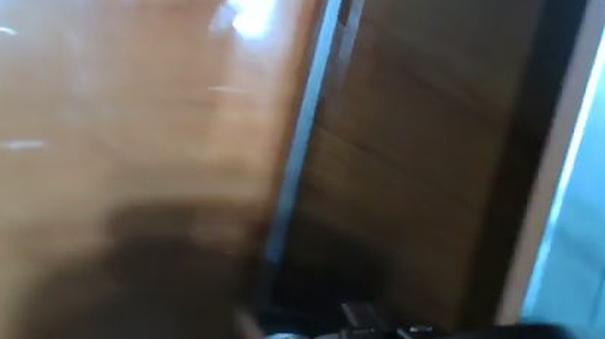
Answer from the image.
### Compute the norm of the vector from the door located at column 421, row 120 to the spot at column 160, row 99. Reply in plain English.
From the door located at column 421, row 120 to the spot at column 160, row 99 it is 191 mm.

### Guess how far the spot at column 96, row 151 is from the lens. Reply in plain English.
From where the picture was taken, the spot at column 96, row 151 is about 417 mm away.

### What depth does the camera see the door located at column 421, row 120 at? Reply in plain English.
The camera sees the door located at column 421, row 120 at a depth of 494 mm.

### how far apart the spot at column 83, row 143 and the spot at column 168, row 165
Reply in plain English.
Between the spot at column 83, row 143 and the spot at column 168, row 165, the distance is 57 mm.

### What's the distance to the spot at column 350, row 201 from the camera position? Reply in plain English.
The spot at column 350, row 201 is at a depth of 485 mm.

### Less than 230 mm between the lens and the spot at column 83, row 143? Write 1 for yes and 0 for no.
0

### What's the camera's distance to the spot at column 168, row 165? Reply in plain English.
From where the picture was taken, the spot at column 168, row 165 is about 435 mm away.

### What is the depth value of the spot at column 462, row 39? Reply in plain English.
The distance between the lens and the spot at column 462, row 39 is 493 mm.

